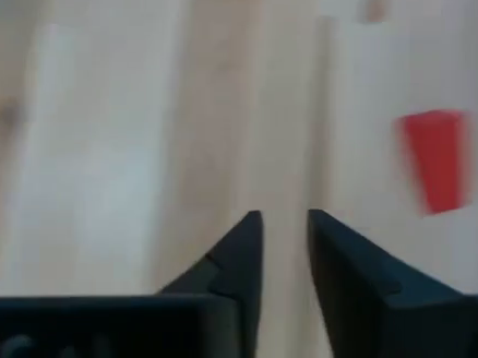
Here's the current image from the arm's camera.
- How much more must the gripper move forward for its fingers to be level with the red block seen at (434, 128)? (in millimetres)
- Around 129 millimetres.
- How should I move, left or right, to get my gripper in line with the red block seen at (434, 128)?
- Right.
